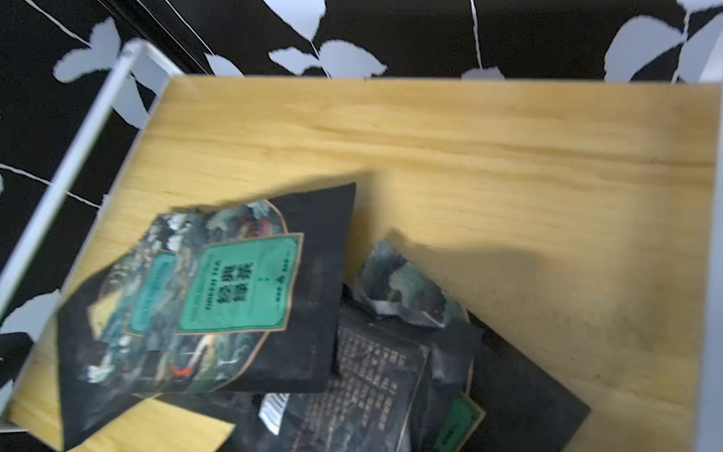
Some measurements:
Q: How far away from the viewer does point <637, 202> sit?
Options: 0.115 m | 0.164 m
A: 0.115 m
Q: Work out how far point <362, 255> is from the camera's viewpoint.
Options: 0.237 m | 0.151 m
A: 0.151 m
Q: Tell me the distance from the viewpoint to point <687, 433>.
Options: 0.052 m | 0.247 m | 0.087 m | 0.146 m
A: 0.087 m
Q: From this vantage point, how far off is point <531, 18>?
Options: 0.373 m | 0.180 m
A: 0.373 m
Q: Depth comparison between point <607, 226> and point <308, 47>: which is farther?
Options: point <607, 226> | point <308, 47>
A: point <308, 47>
Q: Tell me how far into the scene point <668, 351> sits, measured from the camera.
Options: 0.197 m | 0.837 m | 0.096 m | 0.406 m
A: 0.096 m
Q: How far apart, point to point, are point <531, 18> and point <607, 226>?
Options: 0.335 m | 0.586 m
A: 0.335 m
